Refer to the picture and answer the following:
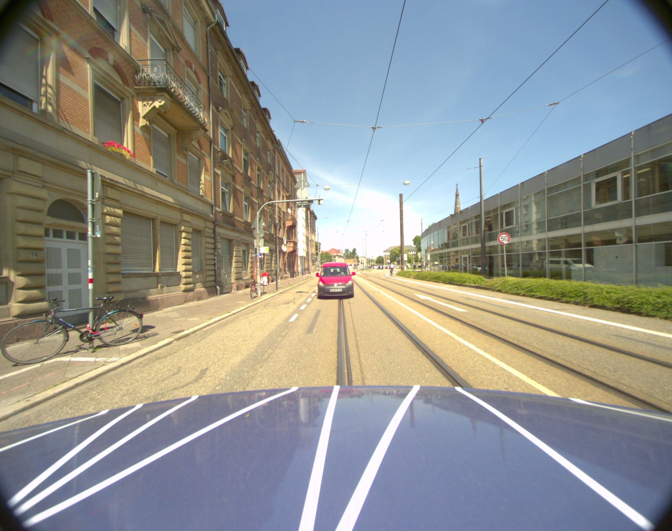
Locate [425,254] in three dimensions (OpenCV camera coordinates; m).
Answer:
(14.89, -2.21, 39.83)

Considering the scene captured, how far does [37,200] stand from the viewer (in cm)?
519

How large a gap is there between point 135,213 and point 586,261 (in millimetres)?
22282

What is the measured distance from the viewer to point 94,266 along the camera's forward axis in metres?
6.57

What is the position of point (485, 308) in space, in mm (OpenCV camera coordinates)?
(5253, 1444, 8384)

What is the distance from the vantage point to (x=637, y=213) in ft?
34.1

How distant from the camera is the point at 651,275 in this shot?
1019cm

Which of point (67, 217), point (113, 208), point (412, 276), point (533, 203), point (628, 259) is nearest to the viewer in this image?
point (67, 217)

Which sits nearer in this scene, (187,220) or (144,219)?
(144,219)

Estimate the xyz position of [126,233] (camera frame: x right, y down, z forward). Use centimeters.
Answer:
(-695, -112, 776)

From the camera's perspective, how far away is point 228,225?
1439 cm

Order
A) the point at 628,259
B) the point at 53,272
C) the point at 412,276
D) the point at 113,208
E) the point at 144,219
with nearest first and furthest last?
the point at 53,272
the point at 113,208
the point at 144,219
the point at 628,259
the point at 412,276

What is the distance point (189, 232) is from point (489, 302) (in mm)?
13235

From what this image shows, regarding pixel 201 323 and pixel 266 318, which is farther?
pixel 266 318

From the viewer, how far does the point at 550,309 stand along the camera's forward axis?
7.98 metres

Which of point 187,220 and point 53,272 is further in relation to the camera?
point 187,220

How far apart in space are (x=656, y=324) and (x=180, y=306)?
1498cm

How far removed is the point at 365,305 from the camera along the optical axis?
9966 mm

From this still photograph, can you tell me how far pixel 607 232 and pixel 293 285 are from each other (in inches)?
787

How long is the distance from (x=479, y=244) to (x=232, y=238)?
21135 millimetres

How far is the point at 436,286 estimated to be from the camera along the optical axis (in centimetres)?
1737

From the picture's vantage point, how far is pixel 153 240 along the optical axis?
8668 mm

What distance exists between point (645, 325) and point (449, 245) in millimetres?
25703
